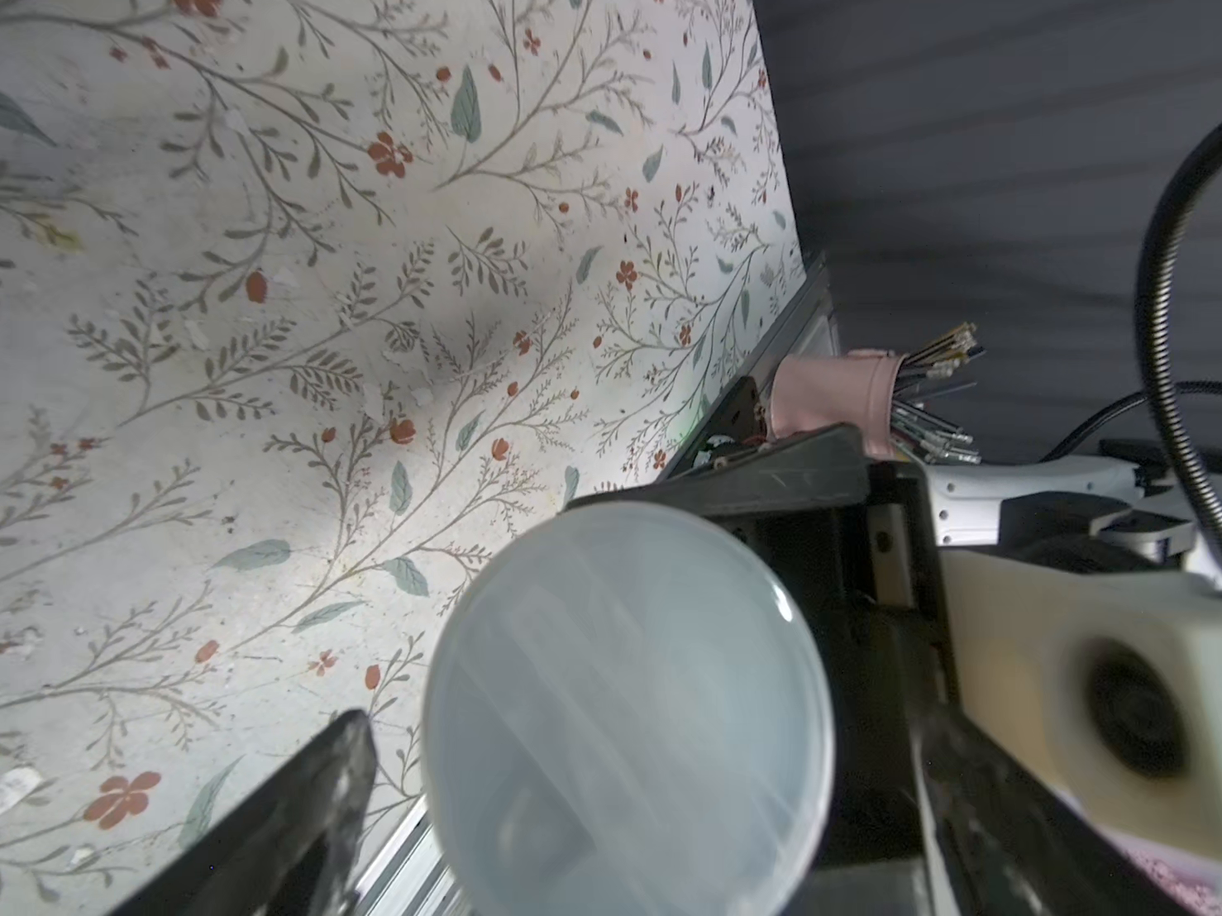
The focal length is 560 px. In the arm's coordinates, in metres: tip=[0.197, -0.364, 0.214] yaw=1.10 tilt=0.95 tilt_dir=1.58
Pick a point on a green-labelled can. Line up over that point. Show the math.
Green-labelled can: pixel (625, 714)
Spot straight below the gripper: (622, 733)
Gap right in the image ≈ 0.001 m
Gap up in the image ≈ 0.002 m
Image right, in the arm's axes = (cos(yaw), sin(yaw)) = (cos(1.10), sin(1.10)) = (0.454, 0.891)
Image up, in the arm's axes = (-sin(yaw), cos(yaw)) = (-0.891, 0.454)
Move = gap right × image right + gap up × image up = 0.001 × (0.454, 0.891) + 0.002 × (-0.891, 0.454) = (-0.001, 0.002) m
Goal = tip + move = (0.197, -0.364) + (-0.001, 0.002) = (0.196, -0.362) m
Distance to move = √((-0.001)² + 0.002²) = 0.002 m
Lined up before the move (within 0.02 m)? 0.002 < 0.02, so yes
